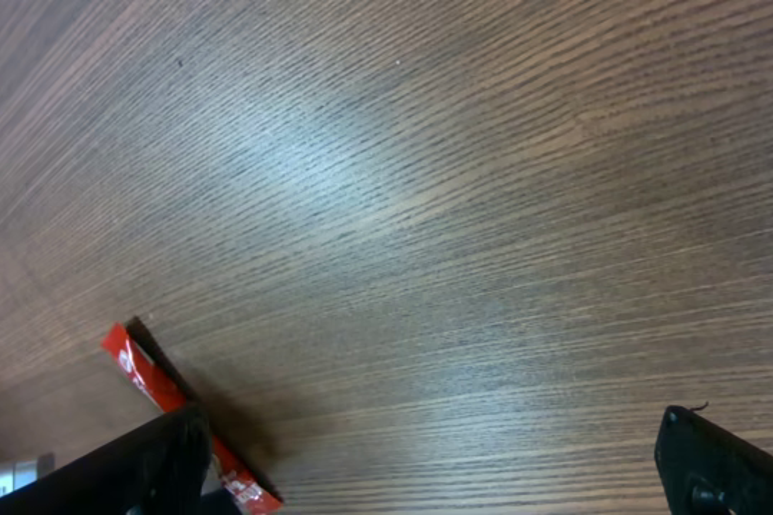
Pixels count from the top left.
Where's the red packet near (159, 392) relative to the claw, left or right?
Left
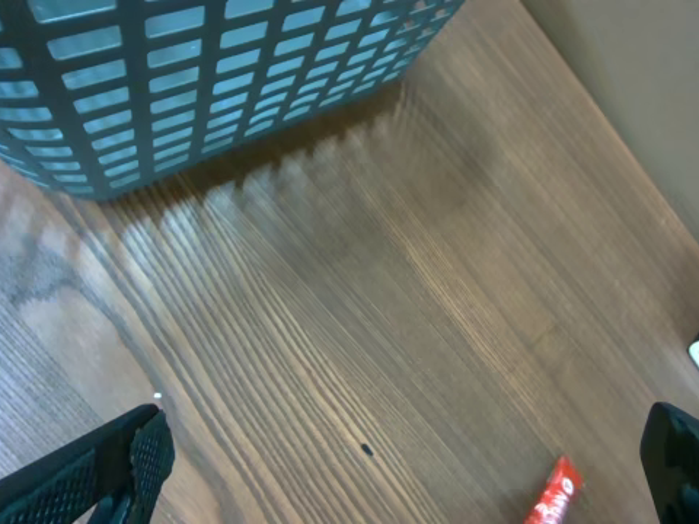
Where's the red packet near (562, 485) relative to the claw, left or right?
Right
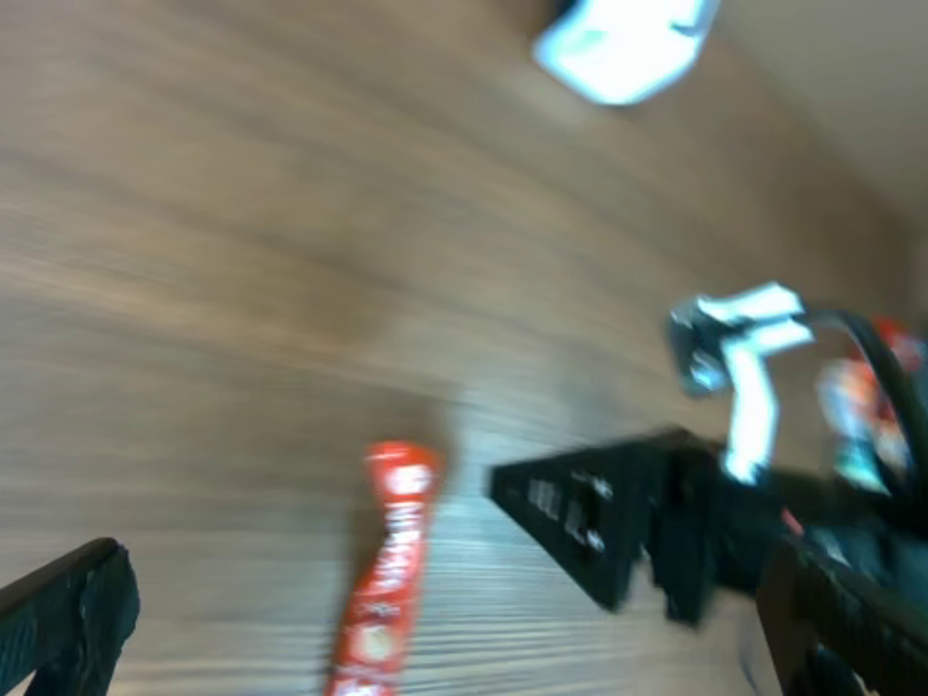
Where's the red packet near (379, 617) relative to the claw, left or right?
Left
